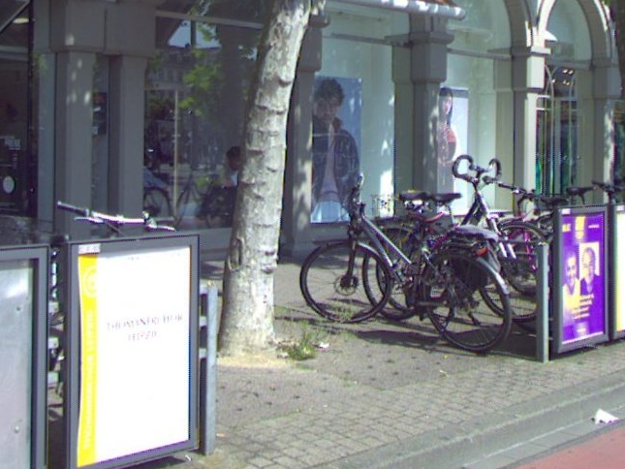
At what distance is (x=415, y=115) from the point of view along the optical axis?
13.0 meters

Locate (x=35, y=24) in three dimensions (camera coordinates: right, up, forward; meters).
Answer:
(-2.70, 1.96, 9.02)

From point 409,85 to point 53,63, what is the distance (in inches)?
221

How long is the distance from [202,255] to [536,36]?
11.5m

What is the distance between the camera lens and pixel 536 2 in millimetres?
14732

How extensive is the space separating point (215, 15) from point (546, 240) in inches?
194

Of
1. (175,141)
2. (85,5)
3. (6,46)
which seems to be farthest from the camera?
(175,141)

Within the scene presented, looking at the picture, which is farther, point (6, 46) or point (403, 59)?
point (403, 59)

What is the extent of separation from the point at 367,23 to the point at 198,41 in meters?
2.66

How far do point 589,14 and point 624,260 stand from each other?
396 inches

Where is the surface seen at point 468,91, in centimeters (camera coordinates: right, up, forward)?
(233, 210, 1483)

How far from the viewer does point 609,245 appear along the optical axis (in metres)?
7.04

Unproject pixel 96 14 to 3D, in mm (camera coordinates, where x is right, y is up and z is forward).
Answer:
(-2071, 2020, 8905)

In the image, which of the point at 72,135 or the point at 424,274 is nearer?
the point at 424,274

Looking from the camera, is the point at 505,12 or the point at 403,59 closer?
the point at 403,59

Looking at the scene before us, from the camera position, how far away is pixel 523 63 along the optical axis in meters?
14.7

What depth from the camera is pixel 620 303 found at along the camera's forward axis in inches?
284

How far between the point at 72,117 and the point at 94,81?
0.88m

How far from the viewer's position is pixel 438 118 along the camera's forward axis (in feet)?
43.0

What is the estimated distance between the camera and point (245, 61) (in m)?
11.6

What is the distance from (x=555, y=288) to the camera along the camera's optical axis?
21.6 ft

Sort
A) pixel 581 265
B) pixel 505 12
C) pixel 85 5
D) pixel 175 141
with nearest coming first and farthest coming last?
1. pixel 581 265
2. pixel 85 5
3. pixel 175 141
4. pixel 505 12

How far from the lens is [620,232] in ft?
23.4
